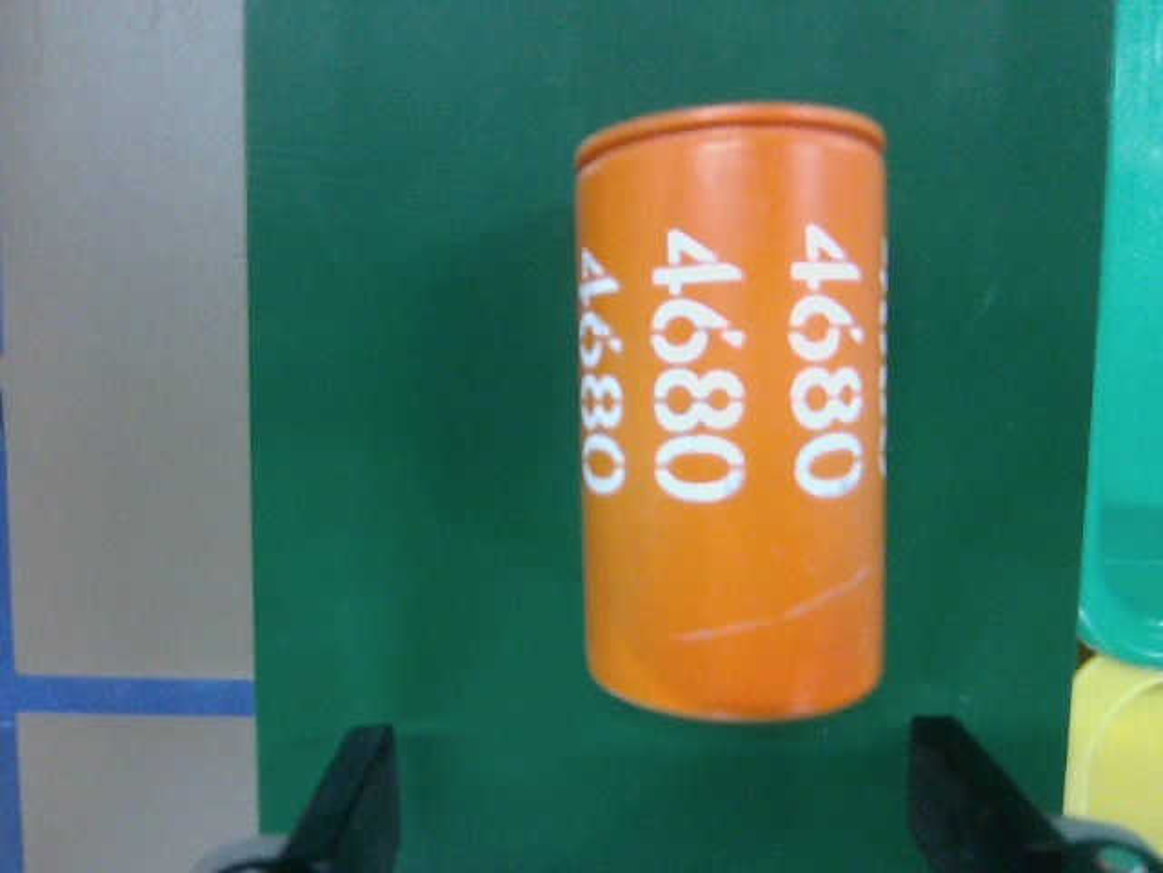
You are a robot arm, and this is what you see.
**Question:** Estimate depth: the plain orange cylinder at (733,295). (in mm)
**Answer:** ~109 mm

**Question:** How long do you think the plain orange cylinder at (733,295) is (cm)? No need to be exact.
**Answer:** ~8 cm

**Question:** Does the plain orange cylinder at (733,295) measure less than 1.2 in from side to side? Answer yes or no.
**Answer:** no

